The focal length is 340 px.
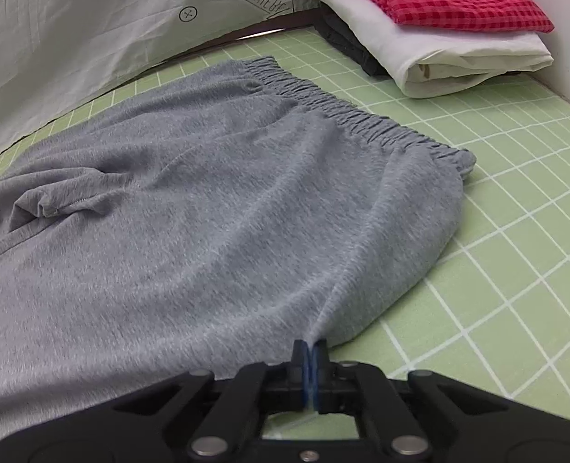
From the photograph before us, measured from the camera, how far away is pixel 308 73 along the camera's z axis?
1.314 ft

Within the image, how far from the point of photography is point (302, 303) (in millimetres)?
163

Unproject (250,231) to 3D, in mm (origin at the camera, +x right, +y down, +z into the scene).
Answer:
(-21, 0, 210)

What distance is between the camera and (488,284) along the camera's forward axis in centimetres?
18.3

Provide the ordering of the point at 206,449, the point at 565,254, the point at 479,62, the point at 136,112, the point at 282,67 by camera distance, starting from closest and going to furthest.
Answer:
the point at 206,449 < the point at 565,254 < the point at 479,62 < the point at 136,112 < the point at 282,67

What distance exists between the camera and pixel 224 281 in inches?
7.12

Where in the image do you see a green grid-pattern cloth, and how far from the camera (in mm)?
[534, 230], 206 mm

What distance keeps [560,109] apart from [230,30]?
0.513 meters

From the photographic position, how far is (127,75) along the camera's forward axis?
1.566ft

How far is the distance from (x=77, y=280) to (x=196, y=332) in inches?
4.72

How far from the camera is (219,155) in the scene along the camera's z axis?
0.261m

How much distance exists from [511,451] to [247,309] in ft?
0.470

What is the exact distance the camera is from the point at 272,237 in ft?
0.689

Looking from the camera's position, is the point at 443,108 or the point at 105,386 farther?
the point at 443,108

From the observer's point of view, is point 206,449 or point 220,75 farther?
point 220,75

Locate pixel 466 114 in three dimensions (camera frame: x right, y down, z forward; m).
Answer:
(0.189, -0.130, 0.313)

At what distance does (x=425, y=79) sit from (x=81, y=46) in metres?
0.516

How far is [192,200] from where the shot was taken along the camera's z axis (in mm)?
247
